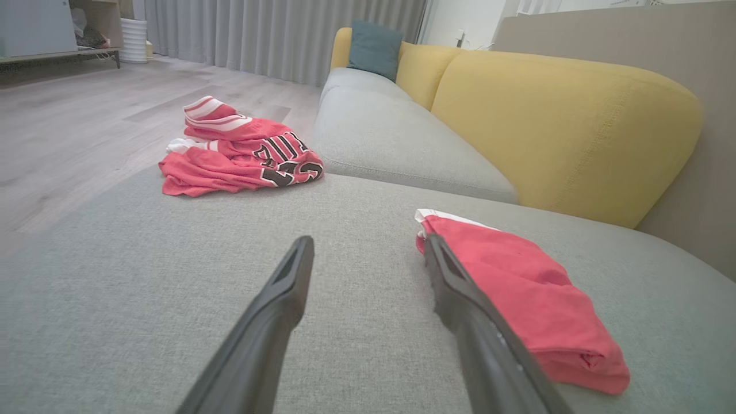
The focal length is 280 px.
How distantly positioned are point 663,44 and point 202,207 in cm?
120.9

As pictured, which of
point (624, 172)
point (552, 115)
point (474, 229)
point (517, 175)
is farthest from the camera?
point (517, 175)

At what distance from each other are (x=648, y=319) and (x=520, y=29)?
1.612 m

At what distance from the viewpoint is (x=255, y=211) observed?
12.82 inches

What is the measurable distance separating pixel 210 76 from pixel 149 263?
3135mm

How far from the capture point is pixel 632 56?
2.705 feet

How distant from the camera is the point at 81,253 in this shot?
0.766 feet

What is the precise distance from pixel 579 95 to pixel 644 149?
0.186 metres

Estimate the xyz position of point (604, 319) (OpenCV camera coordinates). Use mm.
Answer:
(248, 105, 285)

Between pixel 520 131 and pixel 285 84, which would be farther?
pixel 285 84

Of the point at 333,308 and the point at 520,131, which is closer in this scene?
the point at 333,308

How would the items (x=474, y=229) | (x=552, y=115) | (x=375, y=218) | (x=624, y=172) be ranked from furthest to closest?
(x=552, y=115)
(x=624, y=172)
(x=375, y=218)
(x=474, y=229)

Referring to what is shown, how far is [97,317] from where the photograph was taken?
18.9 centimetres

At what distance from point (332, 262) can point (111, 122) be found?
1.684m

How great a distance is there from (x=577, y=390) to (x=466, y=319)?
232mm

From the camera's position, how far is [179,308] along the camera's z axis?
20.7 cm

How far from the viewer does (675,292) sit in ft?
1.191

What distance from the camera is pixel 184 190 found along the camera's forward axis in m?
0.329

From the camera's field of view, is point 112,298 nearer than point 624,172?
Yes

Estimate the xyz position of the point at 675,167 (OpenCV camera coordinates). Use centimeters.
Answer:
(73.5, -12.6, 63.4)

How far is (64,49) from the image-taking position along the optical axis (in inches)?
66.38

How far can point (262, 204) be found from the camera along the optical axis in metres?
0.339

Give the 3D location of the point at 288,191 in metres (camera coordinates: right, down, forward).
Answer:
(-0.108, -0.039, 0.380)
